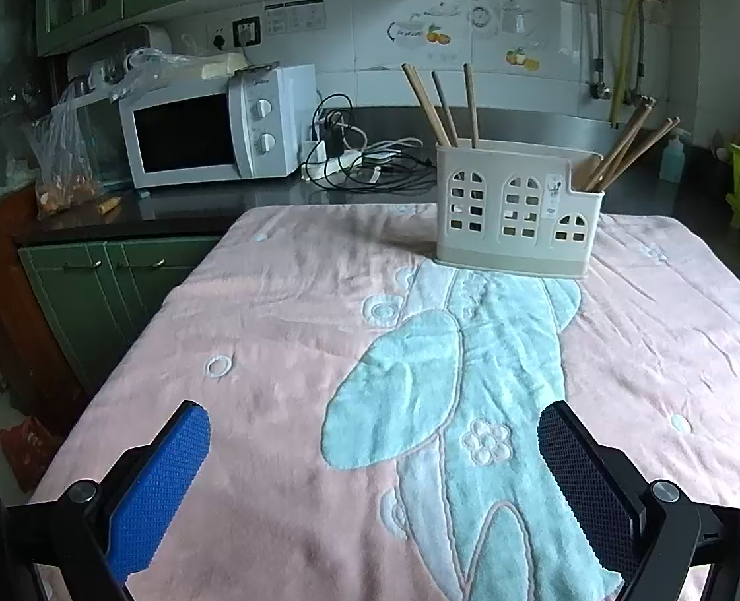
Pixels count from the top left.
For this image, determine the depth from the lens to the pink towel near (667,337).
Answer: 13.4 in
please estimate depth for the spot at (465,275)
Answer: 18.3 in
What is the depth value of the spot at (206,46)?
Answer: 38.7 in
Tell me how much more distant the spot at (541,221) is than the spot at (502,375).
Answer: 3.8 in
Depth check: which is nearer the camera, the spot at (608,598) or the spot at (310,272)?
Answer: The spot at (608,598)
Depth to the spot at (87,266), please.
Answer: 31.9 in
